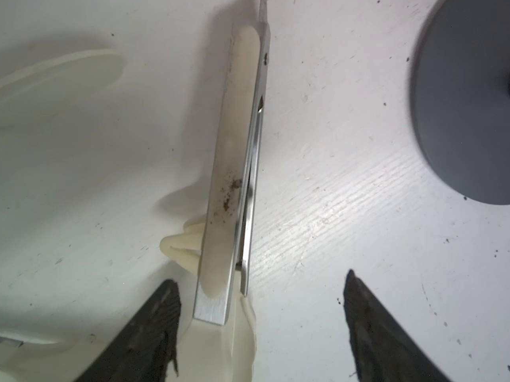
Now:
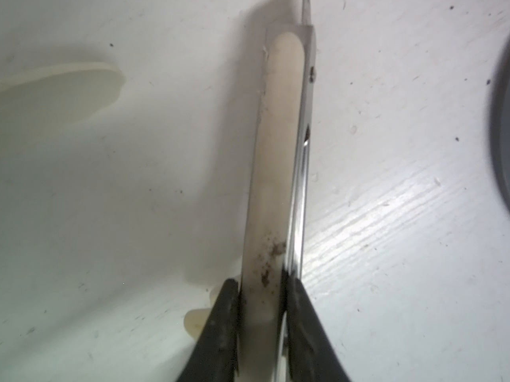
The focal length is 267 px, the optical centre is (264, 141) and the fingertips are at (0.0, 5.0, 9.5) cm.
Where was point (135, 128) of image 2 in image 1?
[134, 100]
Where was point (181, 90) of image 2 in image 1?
[168, 69]
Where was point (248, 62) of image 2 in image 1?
[220, 47]
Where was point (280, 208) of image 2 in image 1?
[239, 154]
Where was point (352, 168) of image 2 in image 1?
[305, 128]
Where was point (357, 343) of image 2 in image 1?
[312, 262]
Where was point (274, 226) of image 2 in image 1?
[234, 167]
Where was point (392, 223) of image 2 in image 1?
[337, 170]
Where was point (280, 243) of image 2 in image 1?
[238, 179]
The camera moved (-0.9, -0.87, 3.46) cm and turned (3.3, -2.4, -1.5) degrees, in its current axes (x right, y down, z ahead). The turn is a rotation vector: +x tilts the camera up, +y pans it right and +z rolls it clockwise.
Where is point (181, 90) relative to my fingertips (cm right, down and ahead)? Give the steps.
Same point in image 1: (168, 69)
Lens distortion: small
Without the rotation = (168, 69) rotated by (-3.3, 2.4, 1.5) degrees = (183, 84)
Shift in y = 84 - 90 = -6 px, too small to triangulate
Depth by eye ≈ 11.0 cm
Right of the camera = (x - centre x) * depth / focal length = (181 - 264) * 11.0 / 267 = -3.4 cm
Down from the camera = (y - centre y) * depth / focal length = (90 - 141) * 11.0 / 267 = -2.1 cm
From the fingertips = (right, down, depth) - fingertips = (-3.4, -2.1, 11.0) - (0.0, 5.0, 9.5) = (-3.4, -7.1, 1.5) cm
Between the fingers? no
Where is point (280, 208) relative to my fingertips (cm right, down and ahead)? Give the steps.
Same point in image 1: (239, 154)
Lens distortion: small
Without the rotation = (239, 154) rotated by (-3.3, 2.4, 1.5) degrees = (250, 169)
Shift in y = 169 - 208 = -39 px
Pixels from centre = 169 - 141 = 28 px
Depth = (focal length * move down - pixels from centre * move ahead) / shift = (267 * (-0.87) - 28 * 3.46) / (-39) = (-232.29 - 96.88) / (-39) = -329.17 / (-39) = 8.4 cm
Right of the camera = (x - centre x) * depth / focal length = (280 - 264) * 8.4 / 267 = 0.5 cm
Down from the camera = (y - centre y) * depth / focal length = (208 - 141) * 8.4 / 267 = 2.1 cm
From the fingertips = (right, down, depth) - fingertips = (0.5, 2.1, 8.4) - (0.0, 5.0, 9.5) = (0.5, -2.9, -1.1) cm
Between the fingers? no
